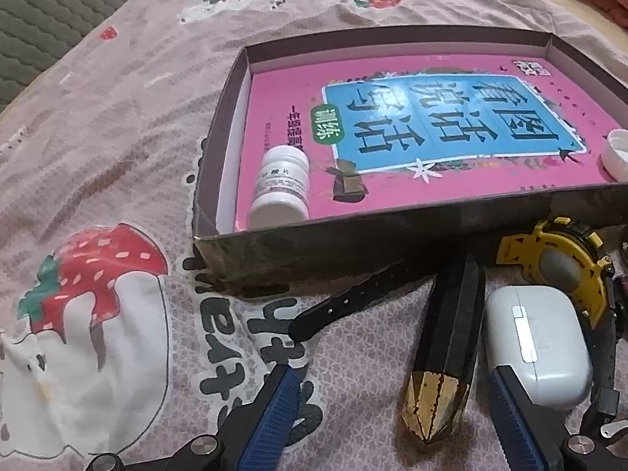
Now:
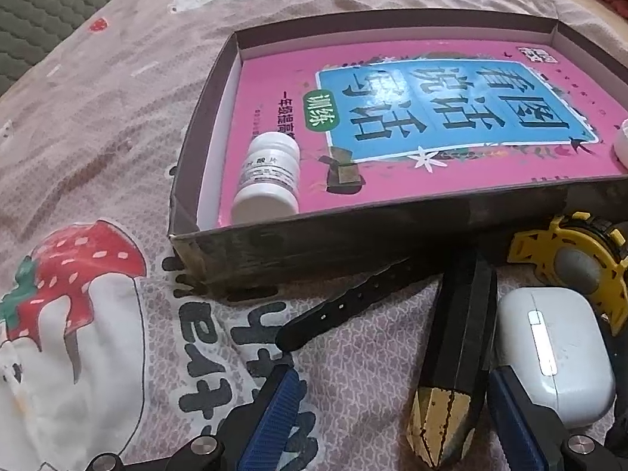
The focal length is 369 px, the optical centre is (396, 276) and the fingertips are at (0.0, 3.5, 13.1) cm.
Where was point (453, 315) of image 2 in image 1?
[444, 310]
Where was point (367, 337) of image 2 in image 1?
[368, 328]
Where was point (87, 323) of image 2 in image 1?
[113, 316]
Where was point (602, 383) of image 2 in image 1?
[580, 370]
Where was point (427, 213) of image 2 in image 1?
[423, 219]
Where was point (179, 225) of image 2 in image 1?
[202, 229]
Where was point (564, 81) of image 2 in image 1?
[556, 93]
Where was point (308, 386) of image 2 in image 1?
[314, 367]
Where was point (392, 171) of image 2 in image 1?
[392, 181]
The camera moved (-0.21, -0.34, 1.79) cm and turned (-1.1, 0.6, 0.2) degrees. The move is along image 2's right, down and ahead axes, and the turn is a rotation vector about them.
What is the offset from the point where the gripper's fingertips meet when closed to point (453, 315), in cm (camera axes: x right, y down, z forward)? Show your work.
In image 1: (444, 310)
Lens distortion: small
With the camera's turn undone = (444, 310) rotated by (1.1, -0.6, -0.2) degrees = (440, 303)
Shift in x = 440 - 453 = -13 px
Pixels from centre = 440 - 396 = 44 px
Depth = (focal length × move right - pixels from centre × move ahead) / shift = (369 × (-0.21) - 44 × 1.79) / (-13) = (-77.49 - 78.76) / (-13) = -156.25 / (-13) = 12.0 cm
Right of the camera = (x - centre x) × depth / focal length = (453 - 396) × 12.0 / 369 = 1.9 cm
Down from the camera = (y - centre y) × depth / focal length = (315 - 276) × 12.0 / 369 = 1.3 cm
Offset = (right, down, depth) - fingertips = (1.9, 1.3, 12.0) - (0.0, 3.5, 13.1) = (1.9, -2.2, -1.1) cm
Between the fingers? no
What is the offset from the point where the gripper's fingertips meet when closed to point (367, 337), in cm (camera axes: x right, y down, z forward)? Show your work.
In image 1: (368, 328)
Lens distortion: small
With the camera's turn undone = (368, 328) rotated by (1.1, -0.6, -0.2) degrees = (364, 321)
Shift in y = 321 - 337 = -16 px
Pixels from centre = 321 - 276 = 45 px
Depth = (focal length × move down - pixels from centre × move ahead) / shift = (369 × (-0.34) - 45 × 1.79) / (-16) = (-125.46 - 80.55) / (-16) = -206.01 / (-16) = 12.9 cm
Right of the camera = (x - centre x) × depth / focal length = (367 - 396) × 12.9 / 369 = -1.0 cm
Down from the camera = (y - centre y) × depth / focal length = (337 - 276) × 12.9 / 369 = 2.1 cm
Offset = (right, down, depth) - fingertips = (-1.0, 2.1, 12.9) - (0.0, 3.5, 13.1) = (-1.0, -1.4, -0.2) cm
Between the fingers? maybe
